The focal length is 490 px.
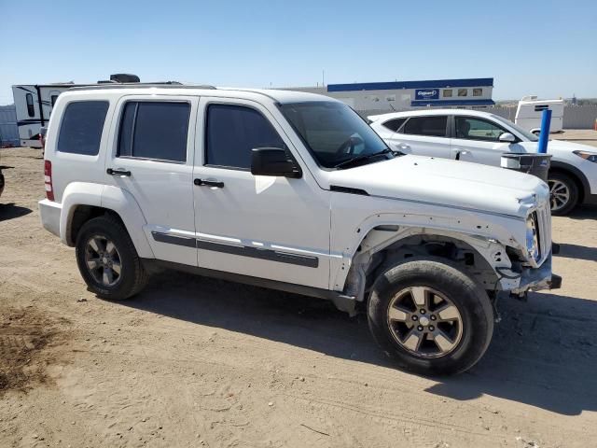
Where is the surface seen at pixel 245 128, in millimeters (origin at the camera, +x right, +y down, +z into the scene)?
(-448, -813, 4203)

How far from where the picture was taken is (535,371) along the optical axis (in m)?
3.73

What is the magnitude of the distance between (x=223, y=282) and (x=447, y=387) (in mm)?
2914

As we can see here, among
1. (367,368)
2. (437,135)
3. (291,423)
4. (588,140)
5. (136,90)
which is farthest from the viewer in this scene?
(588,140)

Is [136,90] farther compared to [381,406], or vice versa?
[136,90]

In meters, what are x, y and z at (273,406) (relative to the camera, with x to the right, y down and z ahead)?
(-0.17, 1.24, 3.36)

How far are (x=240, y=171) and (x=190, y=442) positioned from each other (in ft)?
6.94

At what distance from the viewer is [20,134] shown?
2431 centimetres

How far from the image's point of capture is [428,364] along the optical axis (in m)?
3.62

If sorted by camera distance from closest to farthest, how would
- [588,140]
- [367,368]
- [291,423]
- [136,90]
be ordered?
[291,423], [367,368], [136,90], [588,140]

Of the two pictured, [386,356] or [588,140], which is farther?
[588,140]

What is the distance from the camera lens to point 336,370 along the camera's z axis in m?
3.80

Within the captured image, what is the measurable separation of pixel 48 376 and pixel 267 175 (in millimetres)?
2259

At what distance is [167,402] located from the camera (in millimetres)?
3402

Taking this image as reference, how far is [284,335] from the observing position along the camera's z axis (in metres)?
4.38

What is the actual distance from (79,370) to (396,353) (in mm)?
2449

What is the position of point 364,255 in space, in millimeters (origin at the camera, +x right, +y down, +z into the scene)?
(516, 245, 3877)

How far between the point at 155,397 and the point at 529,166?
455 centimetres

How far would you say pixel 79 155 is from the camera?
16.5 ft

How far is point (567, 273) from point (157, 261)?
4.68m

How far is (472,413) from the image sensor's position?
10.7 feet

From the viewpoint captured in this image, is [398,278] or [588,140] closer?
[398,278]

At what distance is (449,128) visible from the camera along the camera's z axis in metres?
8.62
